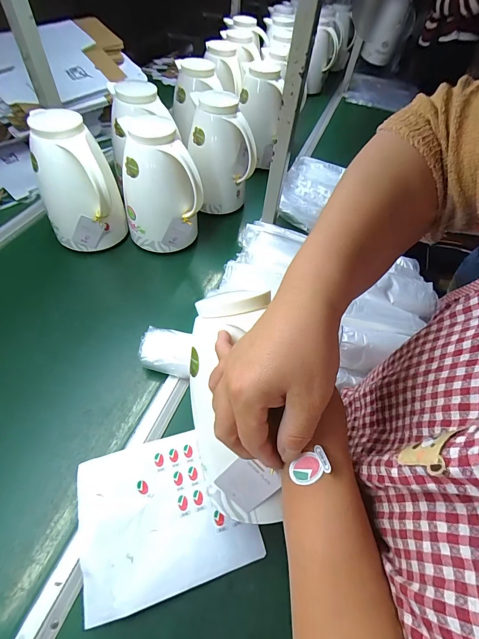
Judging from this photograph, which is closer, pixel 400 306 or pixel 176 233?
pixel 400 306

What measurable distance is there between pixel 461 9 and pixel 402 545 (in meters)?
2.186

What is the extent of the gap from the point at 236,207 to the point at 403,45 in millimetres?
1888

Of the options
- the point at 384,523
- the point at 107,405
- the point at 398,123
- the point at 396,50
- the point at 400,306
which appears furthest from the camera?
the point at 396,50

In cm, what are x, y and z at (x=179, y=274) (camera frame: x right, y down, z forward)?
(-14.2, -10.6, 73.0)

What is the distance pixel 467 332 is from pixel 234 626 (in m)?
0.421

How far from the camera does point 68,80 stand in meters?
0.885

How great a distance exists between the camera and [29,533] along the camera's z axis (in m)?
0.413

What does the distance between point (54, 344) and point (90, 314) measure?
0.295ft

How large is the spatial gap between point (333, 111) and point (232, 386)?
171.2 centimetres

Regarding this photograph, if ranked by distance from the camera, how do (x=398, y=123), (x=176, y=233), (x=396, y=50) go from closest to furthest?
(x=398, y=123) < (x=176, y=233) < (x=396, y=50)

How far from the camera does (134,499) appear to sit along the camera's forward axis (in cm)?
43.6

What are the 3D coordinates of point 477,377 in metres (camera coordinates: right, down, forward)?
(0.145, 0.035, 0.188)

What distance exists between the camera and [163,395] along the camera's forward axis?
53.6cm

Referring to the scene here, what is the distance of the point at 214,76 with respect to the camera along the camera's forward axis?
84.1 centimetres

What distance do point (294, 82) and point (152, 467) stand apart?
2.187 feet

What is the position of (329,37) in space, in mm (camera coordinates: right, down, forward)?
(411, -1288, 1415)

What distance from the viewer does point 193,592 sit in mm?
385

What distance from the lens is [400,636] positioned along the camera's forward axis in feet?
0.564

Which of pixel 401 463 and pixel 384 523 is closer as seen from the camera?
pixel 401 463

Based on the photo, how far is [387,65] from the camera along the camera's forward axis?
1.892 meters

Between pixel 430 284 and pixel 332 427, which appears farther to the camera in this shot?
pixel 430 284

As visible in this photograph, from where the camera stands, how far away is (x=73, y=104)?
92.2 centimetres
